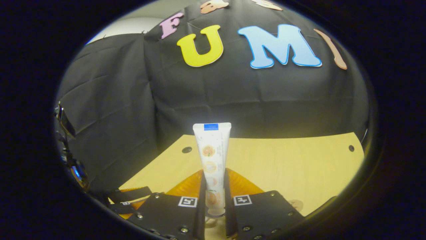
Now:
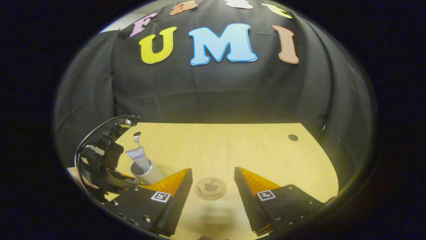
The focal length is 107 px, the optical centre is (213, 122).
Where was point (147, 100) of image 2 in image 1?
[198, 109]
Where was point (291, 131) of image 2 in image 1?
[349, 141]
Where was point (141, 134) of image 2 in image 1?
[193, 150]
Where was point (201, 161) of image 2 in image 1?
[282, 190]
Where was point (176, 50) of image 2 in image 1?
[227, 51]
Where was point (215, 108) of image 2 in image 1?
[284, 120]
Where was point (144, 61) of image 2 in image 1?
[189, 64]
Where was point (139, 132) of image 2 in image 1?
[190, 148]
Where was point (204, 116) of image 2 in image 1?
[270, 130]
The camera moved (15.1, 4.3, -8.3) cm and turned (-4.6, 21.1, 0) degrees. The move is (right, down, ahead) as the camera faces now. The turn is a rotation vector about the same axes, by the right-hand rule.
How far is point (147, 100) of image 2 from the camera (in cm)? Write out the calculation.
Match in image 1: (198, 109)
Lens distortion: too large to triangulate
Depth ~ 64.1 cm
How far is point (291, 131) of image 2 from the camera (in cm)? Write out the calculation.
Match in image 1: (349, 141)
Lens distortion: too large to triangulate
Depth ~ 46.9 cm
